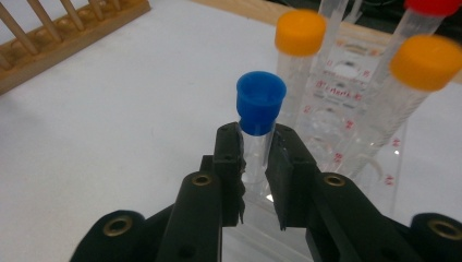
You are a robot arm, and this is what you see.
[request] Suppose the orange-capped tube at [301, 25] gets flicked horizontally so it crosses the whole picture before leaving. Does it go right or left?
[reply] Left
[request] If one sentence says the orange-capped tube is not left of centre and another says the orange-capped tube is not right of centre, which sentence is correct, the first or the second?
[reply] The first
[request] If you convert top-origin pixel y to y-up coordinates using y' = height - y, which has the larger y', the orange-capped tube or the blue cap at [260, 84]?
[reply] The orange-capped tube
